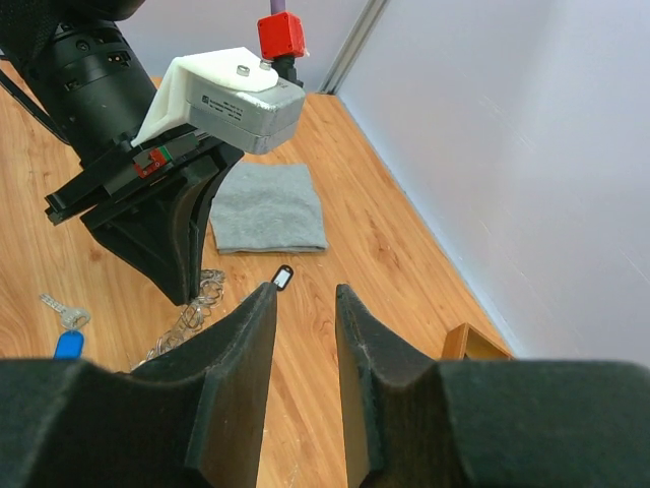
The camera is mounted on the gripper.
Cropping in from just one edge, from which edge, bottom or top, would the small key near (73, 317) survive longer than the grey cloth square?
Top.

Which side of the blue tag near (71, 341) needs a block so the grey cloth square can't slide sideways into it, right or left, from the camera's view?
Right.

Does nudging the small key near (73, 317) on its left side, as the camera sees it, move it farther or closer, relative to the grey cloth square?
Closer.

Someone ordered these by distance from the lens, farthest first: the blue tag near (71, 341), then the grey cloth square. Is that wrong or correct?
Wrong.

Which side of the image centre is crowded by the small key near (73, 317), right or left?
Left.

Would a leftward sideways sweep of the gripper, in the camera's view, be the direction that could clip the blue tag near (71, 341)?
Yes.

